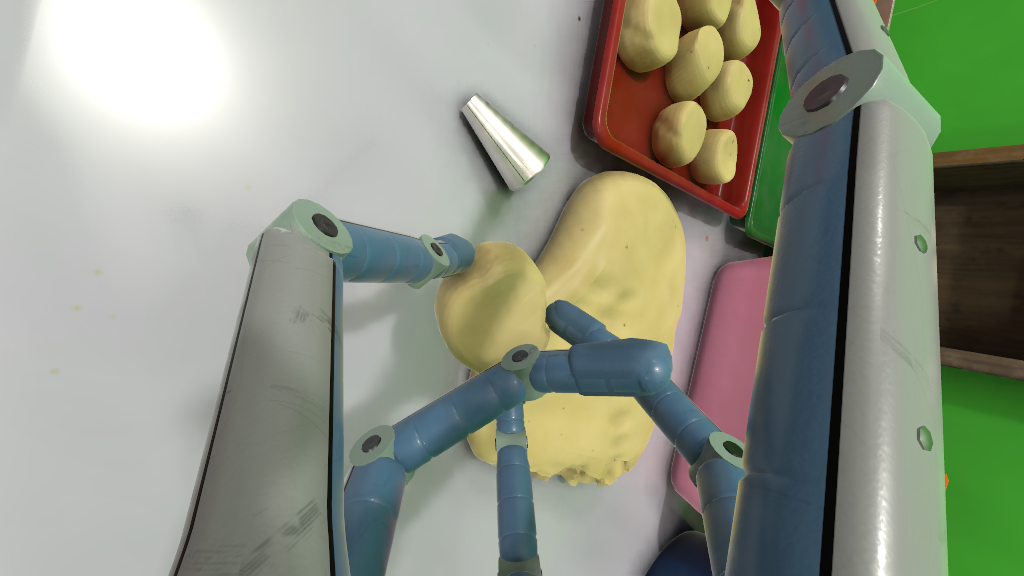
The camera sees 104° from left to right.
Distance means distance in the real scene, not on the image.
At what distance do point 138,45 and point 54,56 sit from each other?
2.4 centimetres

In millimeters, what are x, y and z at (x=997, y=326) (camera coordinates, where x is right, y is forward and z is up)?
(751, 619, -60)

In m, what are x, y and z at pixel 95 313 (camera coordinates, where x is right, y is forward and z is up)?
(-0.159, 0.152, -0.010)

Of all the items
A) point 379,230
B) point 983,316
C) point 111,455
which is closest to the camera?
point 379,230

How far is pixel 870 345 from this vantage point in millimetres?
38

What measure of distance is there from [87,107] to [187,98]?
1.19 inches

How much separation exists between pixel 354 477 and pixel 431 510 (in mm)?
183

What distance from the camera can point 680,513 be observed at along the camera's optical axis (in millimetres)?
476

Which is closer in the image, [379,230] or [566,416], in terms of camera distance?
[379,230]

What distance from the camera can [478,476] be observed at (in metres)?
0.278

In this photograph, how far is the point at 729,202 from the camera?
41.9 centimetres

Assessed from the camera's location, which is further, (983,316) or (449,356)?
(983,316)

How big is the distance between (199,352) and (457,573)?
0.730 ft

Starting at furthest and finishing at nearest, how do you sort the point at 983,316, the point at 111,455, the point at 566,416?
the point at 983,316, the point at 566,416, the point at 111,455

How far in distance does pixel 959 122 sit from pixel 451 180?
954 mm

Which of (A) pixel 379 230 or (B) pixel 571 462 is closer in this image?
(A) pixel 379 230

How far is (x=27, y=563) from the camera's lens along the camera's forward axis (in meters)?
0.150

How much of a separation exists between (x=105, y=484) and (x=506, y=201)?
233 millimetres

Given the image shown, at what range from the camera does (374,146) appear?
0.207 m

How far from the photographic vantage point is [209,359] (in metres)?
0.176

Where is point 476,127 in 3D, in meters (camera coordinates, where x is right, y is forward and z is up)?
(-0.021, 0.231, 0.093)

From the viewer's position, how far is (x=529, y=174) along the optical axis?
23.8cm

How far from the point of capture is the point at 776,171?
0.512 metres
